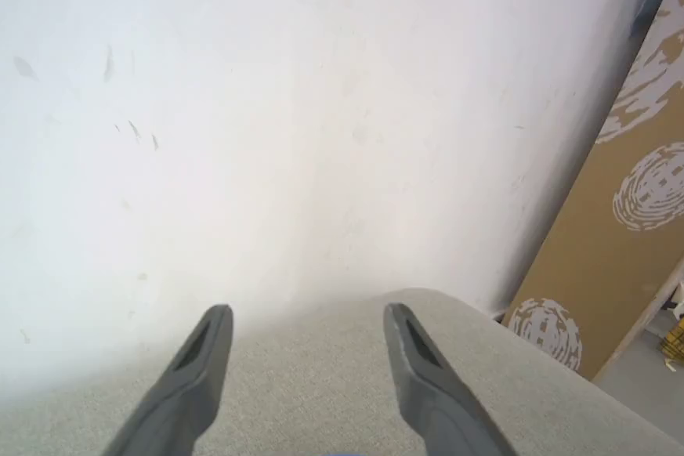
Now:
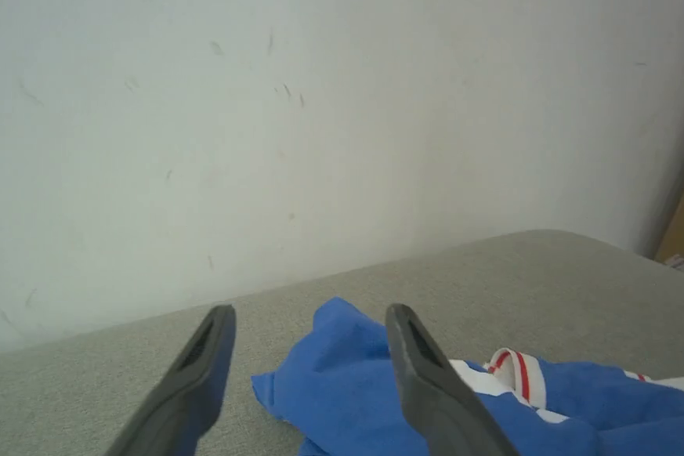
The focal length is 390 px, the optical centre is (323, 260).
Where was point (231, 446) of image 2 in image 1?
out of view
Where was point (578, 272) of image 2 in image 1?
[455, 358]
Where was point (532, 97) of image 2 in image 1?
[421, 155]
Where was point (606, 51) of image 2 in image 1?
[492, 115]
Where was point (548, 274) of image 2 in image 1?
hidden
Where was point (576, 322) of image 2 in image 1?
hidden
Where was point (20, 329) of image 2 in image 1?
out of view
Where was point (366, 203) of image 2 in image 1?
[239, 260]
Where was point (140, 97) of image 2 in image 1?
out of view
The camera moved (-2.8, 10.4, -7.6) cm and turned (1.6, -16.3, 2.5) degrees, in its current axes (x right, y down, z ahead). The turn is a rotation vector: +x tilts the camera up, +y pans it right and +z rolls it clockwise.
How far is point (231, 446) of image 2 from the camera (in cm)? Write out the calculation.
Match in image 1: out of view, so can't triangulate
Estimated depth ≈ 24.4 cm
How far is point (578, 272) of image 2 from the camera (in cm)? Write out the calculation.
Match in image 1: (455, 358)
Lens distortion: small
Corrected for the turn = (455, 358) rotated by (-1.6, 16.3, -2.5) degrees = (603, 377)
Disparity in y = 377 − 272 = 105 px
Pixels from centre = 377 − 260 = 117 px
Depth = (focal length × move down − pixels from centre × move ahead) ÷ disparity = (390 × 10.4 − 117 × (-7.6)) ÷ 105 = (4056 − (-889.2)) ÷ 105 = 4945.2 ÷ 105 = 47.1 cm
